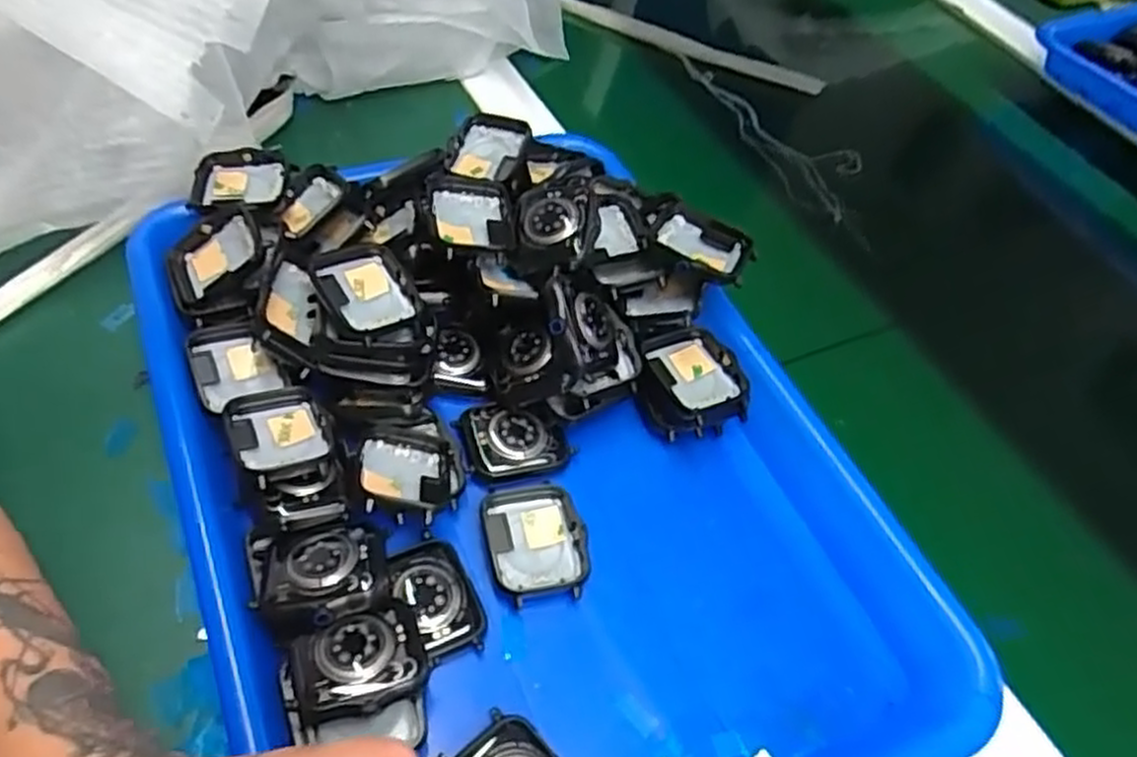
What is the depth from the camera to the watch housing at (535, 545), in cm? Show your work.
Opposite edges: (519, 487), (519, 606)
Physical size across the view ~ 4.6 cm
Size in the image = 606 - 487 = 119 px
Focal length ~ 790 px
Depth = focal length * physical size / size in the image = 790 * 4.6 / 119 = 30.5 cm
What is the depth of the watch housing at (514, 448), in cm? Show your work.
Opposite edges: (463, 443), (568, 443)
Physical size across the view ~ 4.4 cm
Size in the image = 568 - 463 = 105 px
Depth = focal length * physical size / size in the image = 790 * 4.4 / 105 = 33.1 cm
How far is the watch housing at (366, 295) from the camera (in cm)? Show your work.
Opposite edges: (350, 247), (383, 332)
Physical size across the view ~ 3.8 cm
Size in the image = sqrt((383 - 350)**2 + (332 - 247)**2) = 91 px
Depth = focal length * physical size / size in the image = 790 * 3.8 / 91 = 33.0 cm
